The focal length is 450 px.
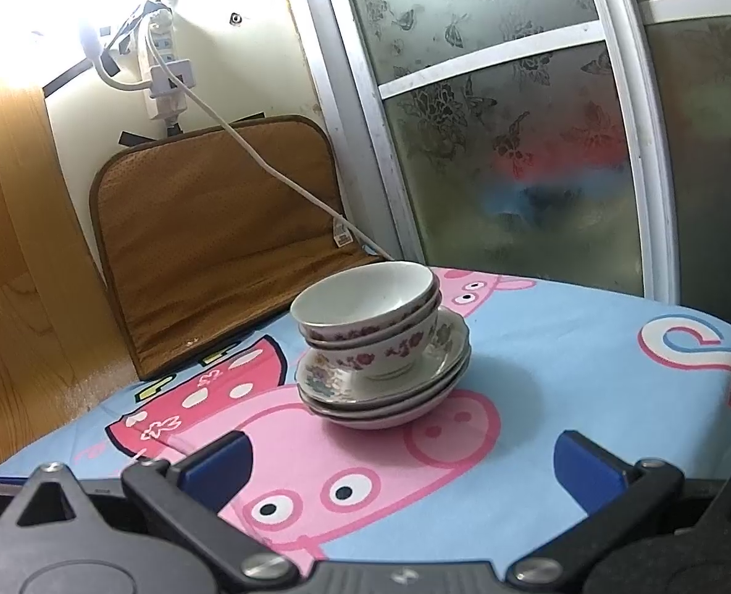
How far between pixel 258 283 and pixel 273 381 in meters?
0.29

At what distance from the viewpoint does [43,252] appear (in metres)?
0.49

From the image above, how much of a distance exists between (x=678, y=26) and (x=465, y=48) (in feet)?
0.94

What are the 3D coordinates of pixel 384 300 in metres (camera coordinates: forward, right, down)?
(0.309, 0.013, 0.002)

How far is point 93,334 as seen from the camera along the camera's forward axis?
539 millimetres

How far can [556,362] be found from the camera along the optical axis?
0.29m

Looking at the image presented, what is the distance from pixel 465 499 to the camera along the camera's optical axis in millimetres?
207

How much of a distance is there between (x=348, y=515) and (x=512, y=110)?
1.580 ft

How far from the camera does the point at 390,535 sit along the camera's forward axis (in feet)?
0.65

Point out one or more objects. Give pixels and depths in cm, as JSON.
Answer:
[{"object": "white wall power strip", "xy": [165, 62], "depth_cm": 48.5}]

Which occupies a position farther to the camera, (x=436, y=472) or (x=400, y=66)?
(x=400, y=66)

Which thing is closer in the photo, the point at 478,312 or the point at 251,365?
the point at 478,312

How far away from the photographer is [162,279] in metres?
0.57

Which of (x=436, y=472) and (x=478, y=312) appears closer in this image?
(x=436, y=472)

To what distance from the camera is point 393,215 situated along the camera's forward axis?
0.75 meters

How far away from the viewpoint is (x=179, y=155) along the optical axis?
566mm

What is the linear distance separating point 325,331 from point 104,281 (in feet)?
1.43

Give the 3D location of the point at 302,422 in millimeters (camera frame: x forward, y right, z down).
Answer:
(309, -44, 86)
